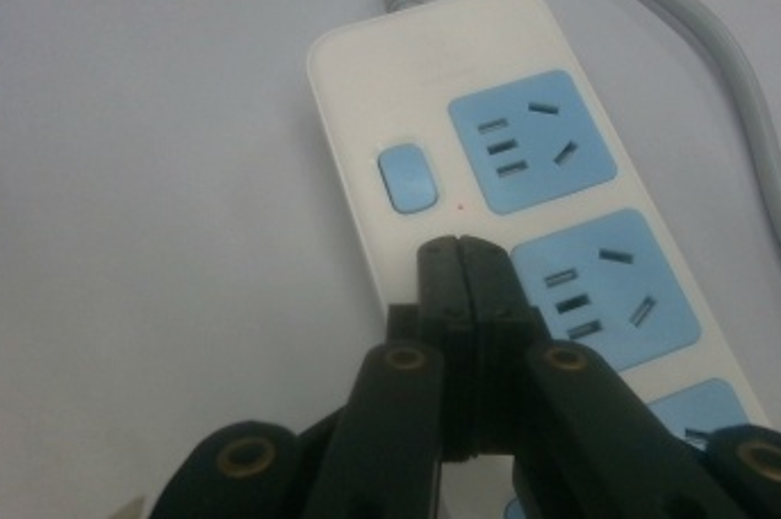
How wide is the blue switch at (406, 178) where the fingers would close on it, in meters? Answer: About 0.011 m
